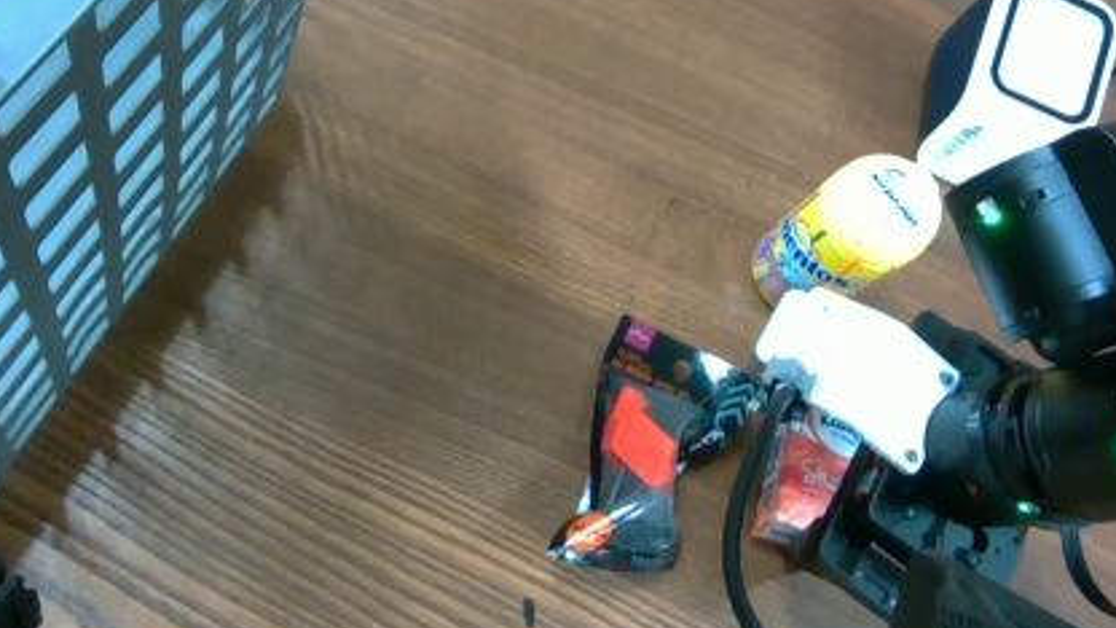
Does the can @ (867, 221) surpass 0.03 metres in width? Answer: yes
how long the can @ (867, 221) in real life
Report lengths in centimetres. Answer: My estimate is 10.6 centimetres.
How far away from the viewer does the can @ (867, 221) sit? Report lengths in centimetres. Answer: Approximately 42.9 centimetres.
